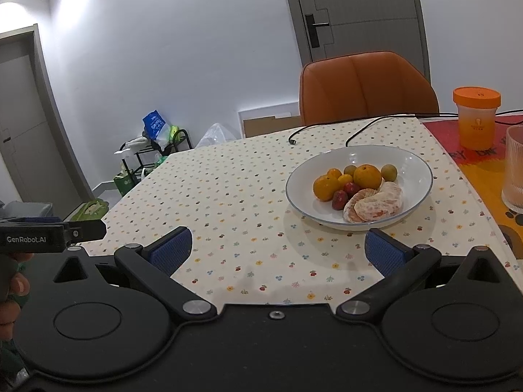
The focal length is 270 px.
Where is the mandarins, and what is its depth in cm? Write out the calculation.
Pixel: (367, 175)
Opposite edges: (352, 176), (382, 176)
Size in the image = 382 - 352 = 30 px
True size ≈ 4.3 cm
Depth = focal length · true size / size in the image = 270 · 4.3 / 30 = 38.7 cm
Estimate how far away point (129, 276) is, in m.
0.070
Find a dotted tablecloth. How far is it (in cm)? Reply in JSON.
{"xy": [232, 186], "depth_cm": 50.5}
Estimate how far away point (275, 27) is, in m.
1.658
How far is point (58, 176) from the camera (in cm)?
210.2
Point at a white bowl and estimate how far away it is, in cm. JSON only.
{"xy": [410, 161], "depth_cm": 37.6}
